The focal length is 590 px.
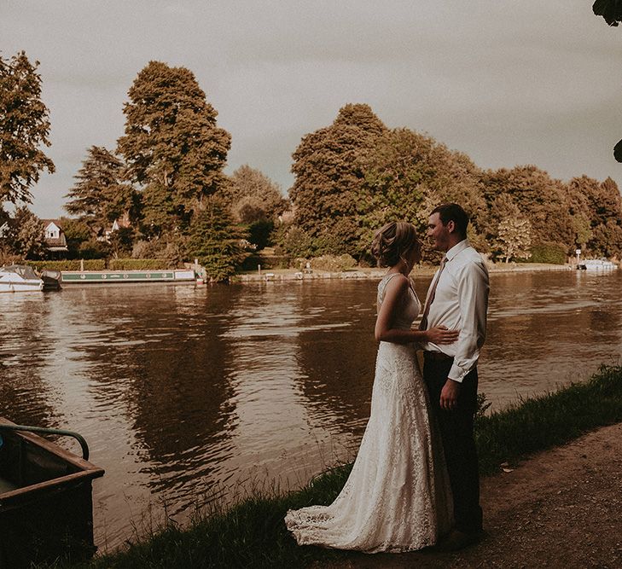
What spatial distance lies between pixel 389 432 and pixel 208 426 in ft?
22.3

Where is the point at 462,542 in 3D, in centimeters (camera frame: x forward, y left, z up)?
(397, -102, -174)

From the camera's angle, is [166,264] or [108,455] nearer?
[108,455]

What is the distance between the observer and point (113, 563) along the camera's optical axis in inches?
170

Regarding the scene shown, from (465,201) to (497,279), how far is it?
46.4ft

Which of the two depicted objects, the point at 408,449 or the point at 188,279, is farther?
the point at 188,279

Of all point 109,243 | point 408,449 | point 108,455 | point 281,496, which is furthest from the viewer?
point 109,243

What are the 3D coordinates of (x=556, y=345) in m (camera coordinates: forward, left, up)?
(17.58, -7.31, -1.80)

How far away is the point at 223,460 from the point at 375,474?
5.00 metres

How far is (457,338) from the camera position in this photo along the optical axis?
3885 millimetres

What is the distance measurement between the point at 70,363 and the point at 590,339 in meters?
15.5

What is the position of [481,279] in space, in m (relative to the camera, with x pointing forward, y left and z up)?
(3.81, -1.10, 0.03)

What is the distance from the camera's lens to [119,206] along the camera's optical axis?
55.4m

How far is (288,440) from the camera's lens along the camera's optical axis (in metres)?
9.34

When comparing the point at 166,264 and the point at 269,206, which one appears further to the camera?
the point at 269,206

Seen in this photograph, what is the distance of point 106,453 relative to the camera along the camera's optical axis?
29.5ft

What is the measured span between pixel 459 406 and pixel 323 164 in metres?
57.7

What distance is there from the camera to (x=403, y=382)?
4016 millimetres

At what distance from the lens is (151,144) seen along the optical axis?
2125 inches

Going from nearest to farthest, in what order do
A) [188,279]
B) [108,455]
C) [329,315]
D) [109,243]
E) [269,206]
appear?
[108,455], [329,315], [188,279], [109,243], [269,206]

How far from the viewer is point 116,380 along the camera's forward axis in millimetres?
13898

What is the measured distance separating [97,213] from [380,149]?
35110 millimetres

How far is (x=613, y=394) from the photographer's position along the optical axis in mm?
8328
